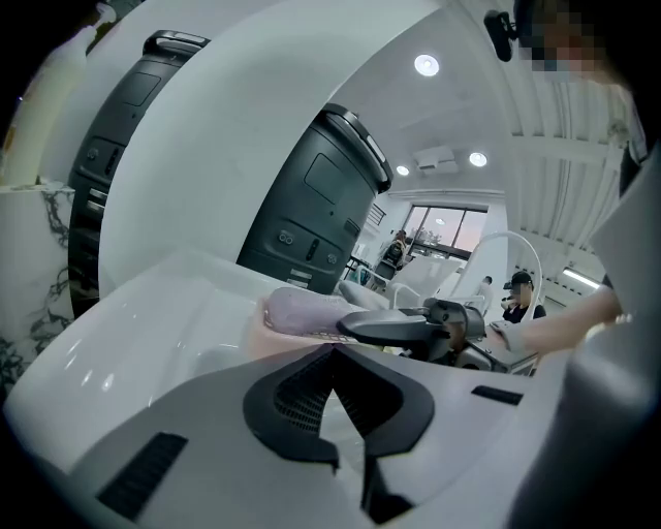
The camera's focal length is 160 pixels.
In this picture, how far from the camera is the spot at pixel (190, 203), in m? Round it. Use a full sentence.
The spot at pixel (190, 203) is at a depth of 0.14 meters.
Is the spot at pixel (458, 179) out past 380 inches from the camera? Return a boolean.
false
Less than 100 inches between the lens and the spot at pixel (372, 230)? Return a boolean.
false
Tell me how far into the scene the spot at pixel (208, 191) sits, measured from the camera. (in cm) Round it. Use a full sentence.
Measured from the camera, the spot at pixel (208, 191) is 15 centimeters away.
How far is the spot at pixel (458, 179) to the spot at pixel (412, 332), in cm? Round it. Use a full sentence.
The spot at pixel (458, 179) and the spot at pixel (412, 332) sit about 683 centimeters from each other.
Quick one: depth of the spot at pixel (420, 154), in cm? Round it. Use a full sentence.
The camera is separated from the spot at pixel (420, 154) by 435 centimeters.
